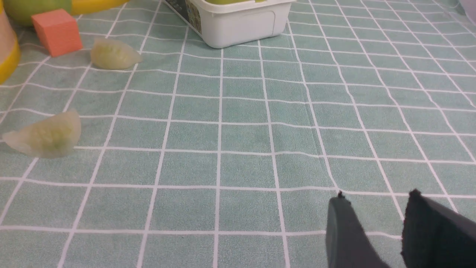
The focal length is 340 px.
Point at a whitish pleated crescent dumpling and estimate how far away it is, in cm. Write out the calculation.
Location: (47, 139)
Edges: (38, 121), (52, 158)
Apparent size = √((52 - 38)² + (158 - 121)²) = 40 px
Real size ≈ 3.1 cm
Distance from the camera = focal length × real size / apparent size = 340 × 3.1 / 40 = 26.4 cm
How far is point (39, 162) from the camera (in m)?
0.27
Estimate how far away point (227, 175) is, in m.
0.28
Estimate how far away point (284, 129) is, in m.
0.33
